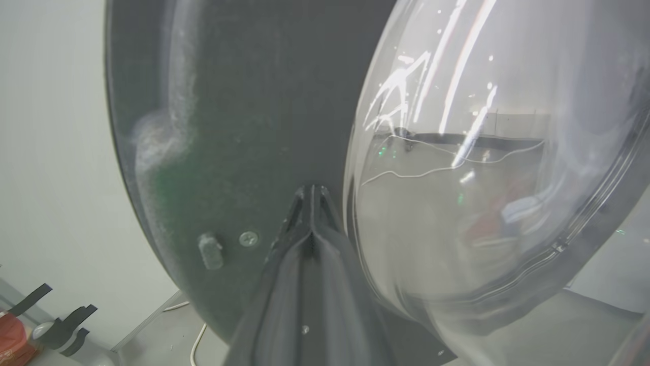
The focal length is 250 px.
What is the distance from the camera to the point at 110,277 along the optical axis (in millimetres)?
600

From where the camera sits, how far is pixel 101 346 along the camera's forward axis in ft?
2.206

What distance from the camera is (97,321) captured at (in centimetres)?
63.7

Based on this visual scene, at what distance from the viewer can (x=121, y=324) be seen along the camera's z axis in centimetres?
68.2

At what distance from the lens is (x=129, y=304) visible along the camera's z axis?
2.173 feet

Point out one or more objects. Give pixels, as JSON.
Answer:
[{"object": "white cable", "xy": [198, 340]}, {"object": "glass bowl", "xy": [483, 178]}]
